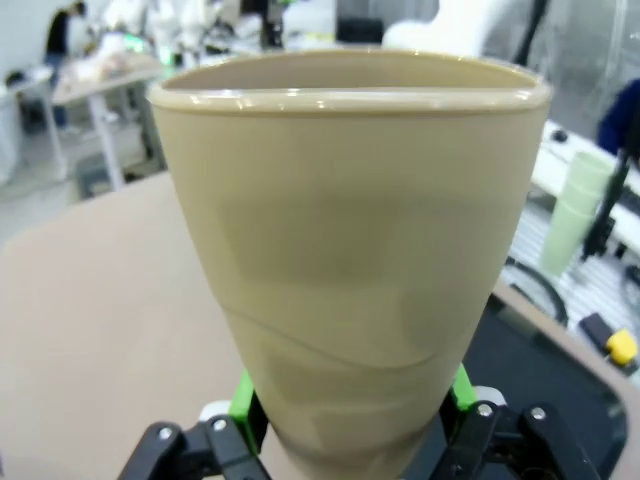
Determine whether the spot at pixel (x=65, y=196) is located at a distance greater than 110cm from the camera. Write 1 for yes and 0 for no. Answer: 1
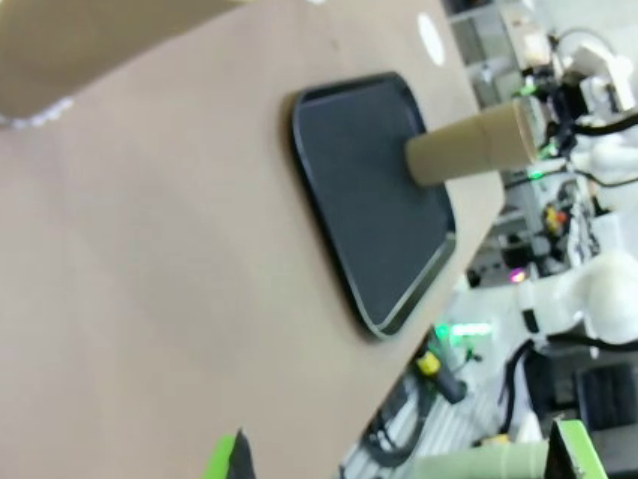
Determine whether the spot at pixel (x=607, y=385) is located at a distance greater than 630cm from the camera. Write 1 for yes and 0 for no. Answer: 0
